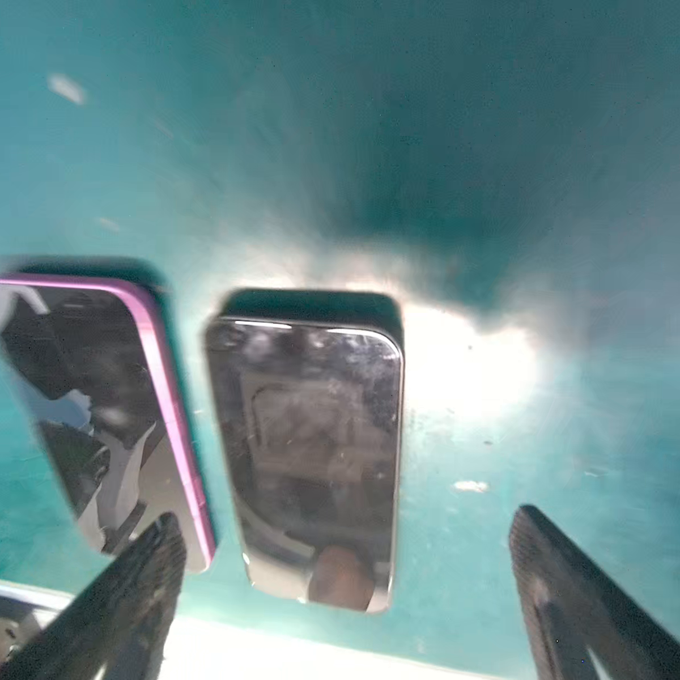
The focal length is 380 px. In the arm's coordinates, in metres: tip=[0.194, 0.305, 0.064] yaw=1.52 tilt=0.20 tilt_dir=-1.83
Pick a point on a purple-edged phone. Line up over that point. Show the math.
Purple-edged phone: at (77, 331)
Going straight down, the gripper lands at: (360, 401)
Offset right in the picture ≈ -0.111 m
Offset up in the picture ≈ 0.017 m
Picture right, in the arm's axes = (cos(yaw), sin(yaw)) = (cos(1.52), sin(1.52)) = (0.051, 0.999)
Picture up, in the arm's axes = (-sin(yaw), cos(yaw)) = (-0.999, 0.051)
Move = offset right · picture right + offset up · picture up = -0.111 · (0.051, 0.999) + 0.017 · (-0.999, 0.051) = (-0.023, -0.110) m
Goal = tip + move = (0.194, 0.305) + (-0.023, -0.110) = (0.171, 0.195) m
Length of the move = √((-0.023)² + (-0.110)²) = 0.112 m
Lined up to begin with (within 0.02 m)? 0.112 ≥ 0.02, so no
